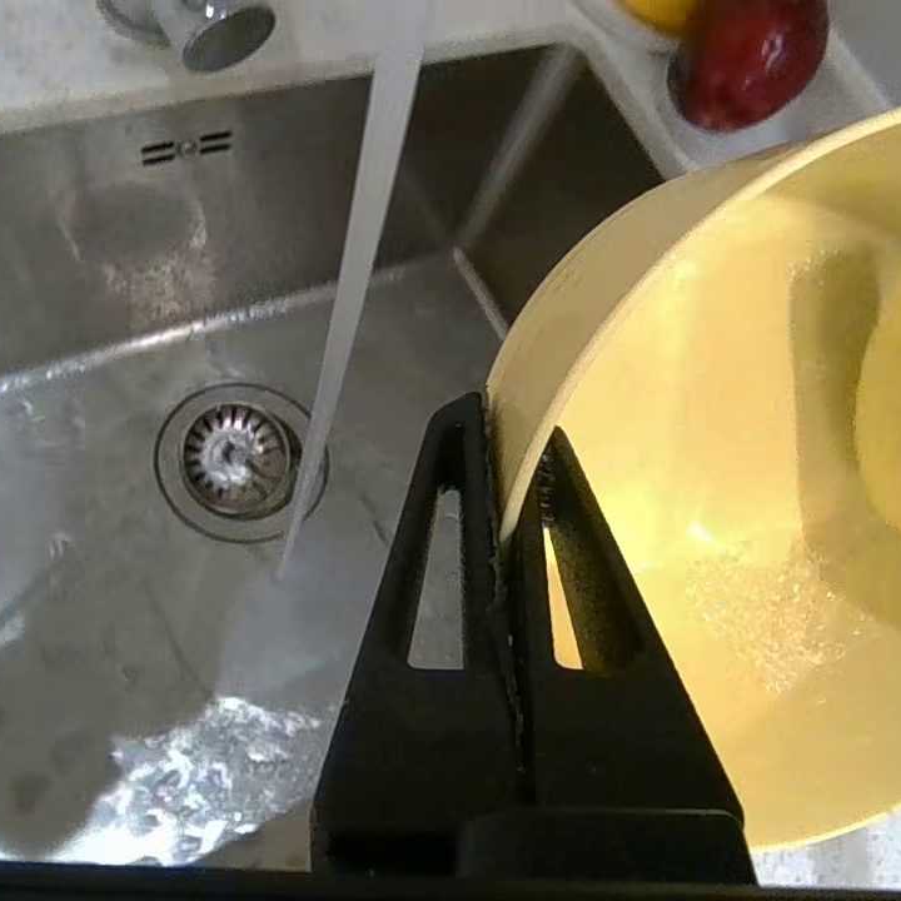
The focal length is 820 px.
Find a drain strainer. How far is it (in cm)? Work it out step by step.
Location: (230, 433)
Endpoints: (214, 537), (240, 384)
Apparent size = √((240 − 214)² + (537 − 384)²) = 155 px
Actual size ≈ 11.2 cm
Distance from the camera = focal length × actual size ÷ apparent size = 820 × 11.2 ÷ 155 = 59.3 cm
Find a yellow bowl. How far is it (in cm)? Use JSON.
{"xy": [870, 658], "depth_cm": 16.7}
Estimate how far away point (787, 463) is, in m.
0.179
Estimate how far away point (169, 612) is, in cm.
52.3
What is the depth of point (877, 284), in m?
0.165
